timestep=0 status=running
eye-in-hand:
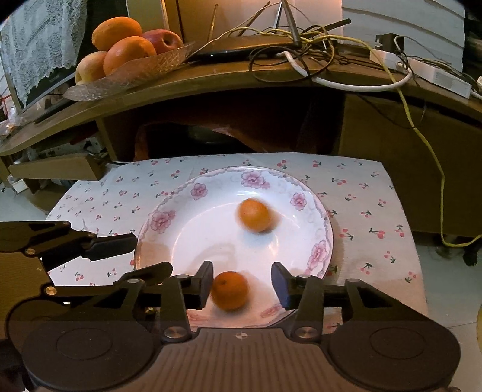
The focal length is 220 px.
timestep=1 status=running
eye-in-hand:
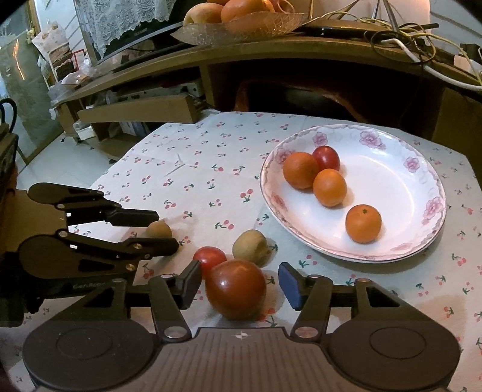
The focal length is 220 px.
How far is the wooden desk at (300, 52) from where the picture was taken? about 0.242 m
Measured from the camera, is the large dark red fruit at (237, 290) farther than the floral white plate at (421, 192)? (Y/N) N
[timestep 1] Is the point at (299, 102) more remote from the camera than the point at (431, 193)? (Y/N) Y
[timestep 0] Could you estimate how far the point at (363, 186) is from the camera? about 0.246 m
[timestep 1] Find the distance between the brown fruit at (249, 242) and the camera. about 0.169 m
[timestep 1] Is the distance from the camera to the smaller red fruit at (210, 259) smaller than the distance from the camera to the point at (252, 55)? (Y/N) Y
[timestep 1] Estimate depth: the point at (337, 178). about 0.179 m
